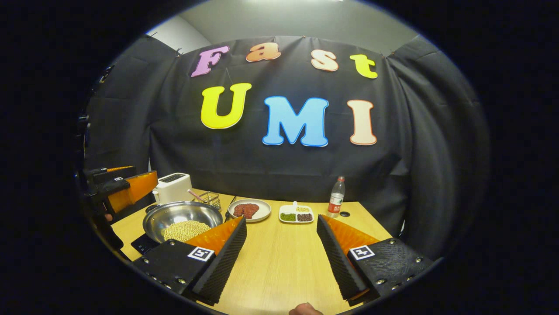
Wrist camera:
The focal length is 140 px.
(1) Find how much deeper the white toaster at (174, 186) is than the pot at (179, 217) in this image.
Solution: 4.5 inches
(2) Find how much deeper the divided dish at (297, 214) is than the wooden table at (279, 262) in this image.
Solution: 11.4 inches
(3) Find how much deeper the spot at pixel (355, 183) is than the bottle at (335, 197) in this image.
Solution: 5.5 inches
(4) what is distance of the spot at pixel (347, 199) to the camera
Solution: 29.1 inches
